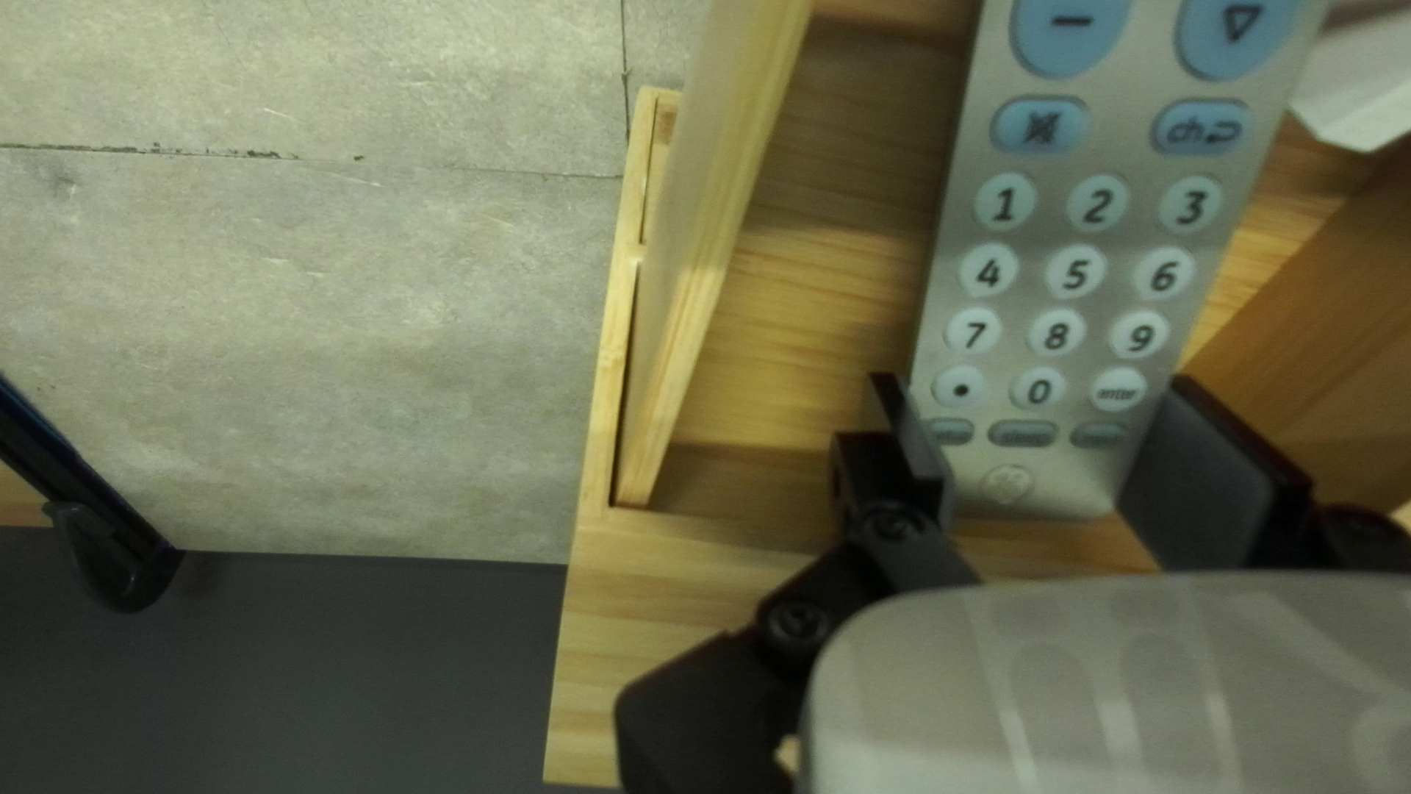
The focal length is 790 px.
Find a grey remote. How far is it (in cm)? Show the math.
Position in the image: (1065, 303)
Edges: (939, 214), (1216, 271)
Size in the image = sqrt((1216 - 939)**2 + (271 - 214)**2) = 283 px
Real size ~ 4.8 cm
Depth = focal length * real size / size in the image = 790 * 4.8 / 283 = 13.4 cm
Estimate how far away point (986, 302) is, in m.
0.138
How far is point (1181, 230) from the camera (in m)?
0.128
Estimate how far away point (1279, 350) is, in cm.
18.4
